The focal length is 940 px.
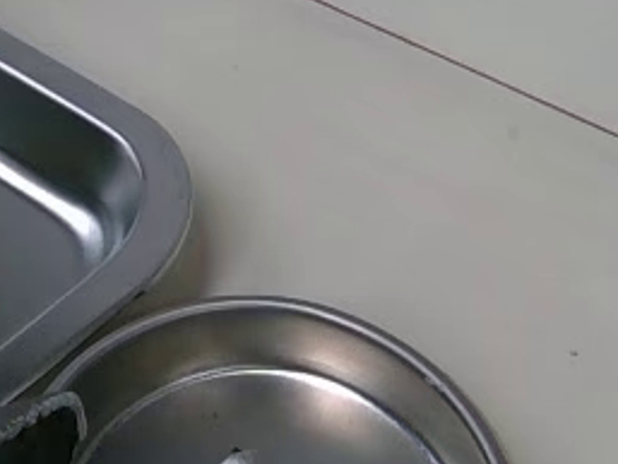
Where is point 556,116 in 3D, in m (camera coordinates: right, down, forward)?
(0.075, -0.034, 0.289)

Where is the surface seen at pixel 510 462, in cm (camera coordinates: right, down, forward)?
(4.4, 5.0, 20.0)

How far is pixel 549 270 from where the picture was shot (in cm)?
24.3

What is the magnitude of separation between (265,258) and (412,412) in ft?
0.212

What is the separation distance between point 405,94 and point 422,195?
0.045 m

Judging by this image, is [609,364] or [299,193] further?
[299,193]

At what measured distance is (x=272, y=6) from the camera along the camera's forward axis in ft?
1.078

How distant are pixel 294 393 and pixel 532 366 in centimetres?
5.8

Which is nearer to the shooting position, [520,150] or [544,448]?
[544,448]

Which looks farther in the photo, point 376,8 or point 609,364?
point 376,8

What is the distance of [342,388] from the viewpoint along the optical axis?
20.7cm

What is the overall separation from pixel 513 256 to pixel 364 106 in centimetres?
7.1

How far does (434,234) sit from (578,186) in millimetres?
47

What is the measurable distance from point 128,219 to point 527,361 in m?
0.105

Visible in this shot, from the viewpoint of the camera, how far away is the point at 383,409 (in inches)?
7.92

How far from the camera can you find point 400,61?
0.307m

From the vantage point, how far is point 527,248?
0.817ft

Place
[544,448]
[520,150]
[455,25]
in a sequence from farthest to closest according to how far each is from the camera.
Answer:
[455,25], [520,150], [544,448]

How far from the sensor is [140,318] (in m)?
0.210

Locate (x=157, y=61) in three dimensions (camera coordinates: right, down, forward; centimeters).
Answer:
(-4.7, -5.3, 30.5)

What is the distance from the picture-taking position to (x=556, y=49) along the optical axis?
0.314 m

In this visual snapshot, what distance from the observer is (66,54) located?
307mm

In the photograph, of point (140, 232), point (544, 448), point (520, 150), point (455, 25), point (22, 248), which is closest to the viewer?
point (544, 448)
